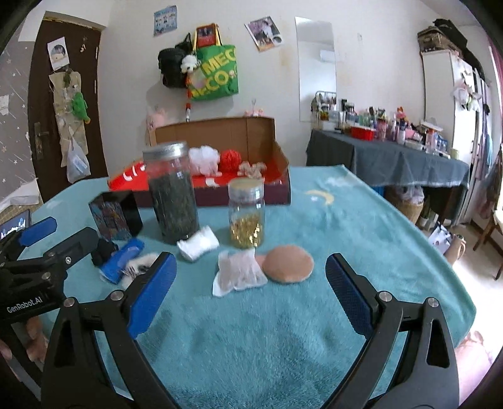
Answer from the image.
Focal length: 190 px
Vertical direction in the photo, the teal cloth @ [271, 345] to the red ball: up.
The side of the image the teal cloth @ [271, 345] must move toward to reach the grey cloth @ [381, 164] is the right.
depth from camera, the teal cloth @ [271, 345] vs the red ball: closer
